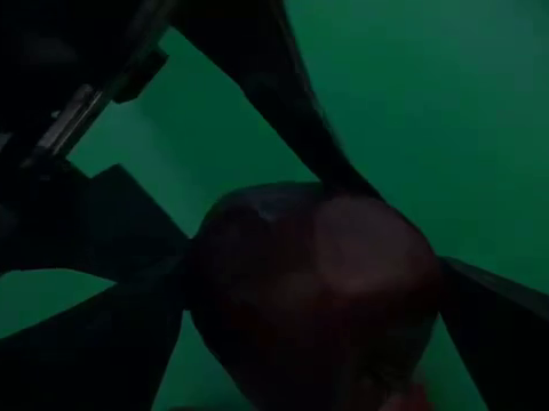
Pick the nearer of pixel <345, 111> and pixel <277, 244>. Use a full sentence. Comparing pixel <345, 111> and pixel <277, 244>, the smaller distance from the camera belongs to pixel <277, 244>.
What distance is pixel <352, 50> from the camera at, in centimeters? Use a full sentence. The range from the camera to pixel <352, 50> is 32.3 cm.
is the camera less than 20 cm away from pixel <491, 102> No
